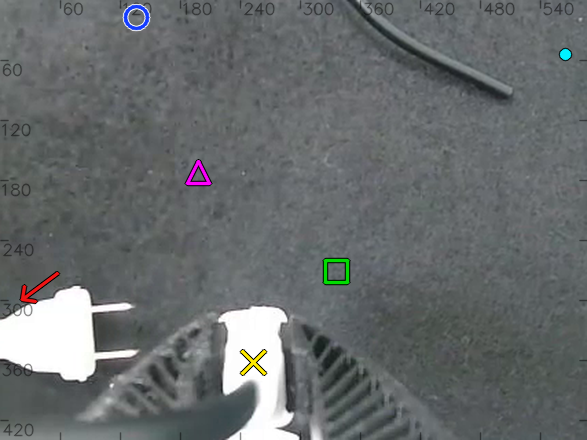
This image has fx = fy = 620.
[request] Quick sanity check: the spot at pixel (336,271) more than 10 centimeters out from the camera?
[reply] yep
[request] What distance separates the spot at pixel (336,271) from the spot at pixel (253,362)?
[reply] 6.6 centimeters
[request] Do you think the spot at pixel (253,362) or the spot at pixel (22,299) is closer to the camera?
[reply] the spot at pixel (253,362)
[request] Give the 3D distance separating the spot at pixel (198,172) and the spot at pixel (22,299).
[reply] 6.2 centimeters
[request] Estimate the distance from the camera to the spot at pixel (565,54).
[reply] 19.7 centimeters
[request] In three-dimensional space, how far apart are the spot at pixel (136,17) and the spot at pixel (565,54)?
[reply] 13.3 centimeters
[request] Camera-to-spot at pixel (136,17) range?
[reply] 19.7 centimeters
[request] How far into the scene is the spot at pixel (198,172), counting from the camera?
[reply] 18.7 centimeters
